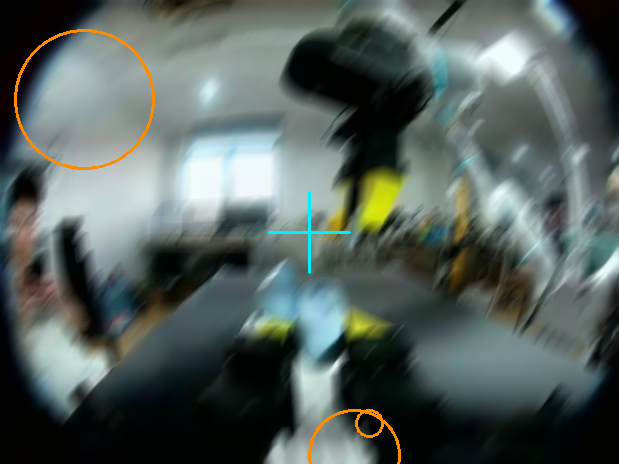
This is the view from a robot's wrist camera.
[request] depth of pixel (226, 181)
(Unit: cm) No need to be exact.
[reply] around 269cm
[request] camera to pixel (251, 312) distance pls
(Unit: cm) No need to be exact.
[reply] around 38cm
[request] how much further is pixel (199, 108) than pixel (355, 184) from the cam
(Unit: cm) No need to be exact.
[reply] around 191cm
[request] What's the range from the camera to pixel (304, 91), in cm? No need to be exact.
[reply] around 14cm
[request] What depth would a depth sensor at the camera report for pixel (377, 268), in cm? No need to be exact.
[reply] around 77cm
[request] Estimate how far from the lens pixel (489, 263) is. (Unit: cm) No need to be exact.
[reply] around 248cm
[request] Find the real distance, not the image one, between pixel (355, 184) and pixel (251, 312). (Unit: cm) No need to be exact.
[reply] around 34cm
